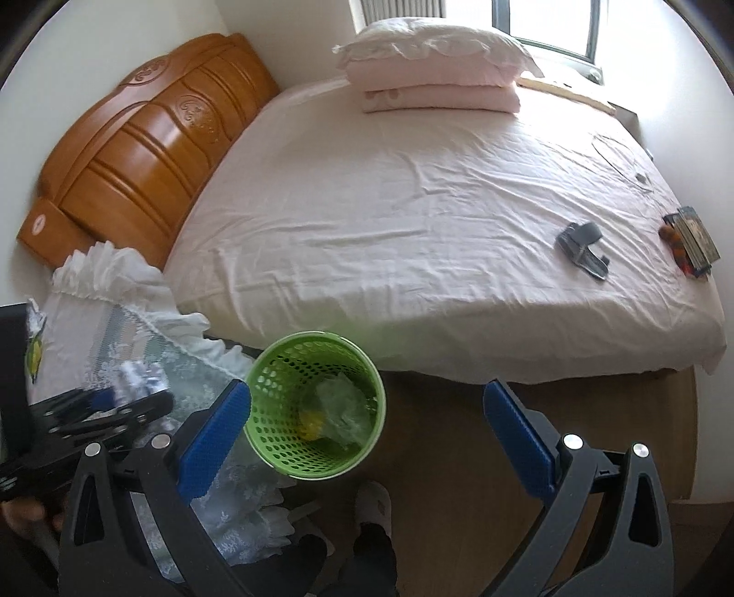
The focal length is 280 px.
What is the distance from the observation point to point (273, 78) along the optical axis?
1.214 meters

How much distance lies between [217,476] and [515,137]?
4.088 feet

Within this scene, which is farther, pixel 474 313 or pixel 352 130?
pixel 352 130

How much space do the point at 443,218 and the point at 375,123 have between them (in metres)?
0.544

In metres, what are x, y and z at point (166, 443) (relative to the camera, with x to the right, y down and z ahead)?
(-0.063, 0.044, 0.064)

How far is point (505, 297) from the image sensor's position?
487 mm

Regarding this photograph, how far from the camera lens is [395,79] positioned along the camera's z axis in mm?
772

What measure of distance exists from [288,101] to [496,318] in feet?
4.569

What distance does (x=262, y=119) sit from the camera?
42.77 inches

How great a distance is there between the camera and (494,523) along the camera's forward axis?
2.190 ft

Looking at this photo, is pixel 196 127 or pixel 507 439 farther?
pixel 196 127

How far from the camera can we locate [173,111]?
67.9cm

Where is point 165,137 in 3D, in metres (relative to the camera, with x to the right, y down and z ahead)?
(-0.701, -0.575, 0.669)

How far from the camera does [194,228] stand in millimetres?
778

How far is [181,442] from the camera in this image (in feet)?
0.220

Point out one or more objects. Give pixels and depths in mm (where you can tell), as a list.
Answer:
- grey clip (583, 248): 490 mm
- clear plastic bag (342, 407)
- small box (695, 241)
- green-yellow wrapper (33, 361)

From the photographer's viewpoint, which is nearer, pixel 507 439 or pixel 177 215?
pixel 507 439

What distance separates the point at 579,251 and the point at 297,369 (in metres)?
0.686
